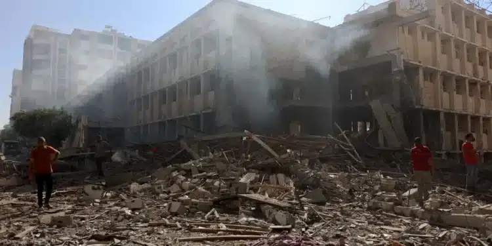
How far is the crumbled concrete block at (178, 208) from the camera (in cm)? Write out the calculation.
Edge pixels: (167, 208), (186, 208)
Physical size ≈ 37.4 cm
Size in the image = 186 − 167 = 19 px
Focal length ≈ 370 px
Depth = focal length × physical size ÷ size in the image = 370 × 37.4 ÷ 19 = 728.3 cm
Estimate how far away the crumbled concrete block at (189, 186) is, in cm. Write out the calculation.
Edge pixels: (181, 186), (195, 186)
Physical size ≈ 38.5 cm
Size in the image = 195 − 181 = 14 px
Depth = focal length × physical size ÷ size in the image = 370 × 38.5 ÷ 14 = 1017.5 cm
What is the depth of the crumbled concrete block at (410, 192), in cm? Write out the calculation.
Edge pixels: (401, 195), (417, 189)
Physical size ≈ 40.0 cm
Size in the image = √((417 − 401)² + (195 − 189)²) = 17 px
Depth = focal length × physical size ÷ size in the image = 370 × 40.0 ÷ 17 = 870.6 cm
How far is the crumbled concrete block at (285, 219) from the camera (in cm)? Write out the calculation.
Edge pixels: (274, 218), (294, 218)
Physical size ≈ 34.3 cm
Size in the image = 294 − 274 = 20 px
Depth = focal length × physical size ÷ size in the image = 370 × 34.3 ÷ 20 = 634.5 cm
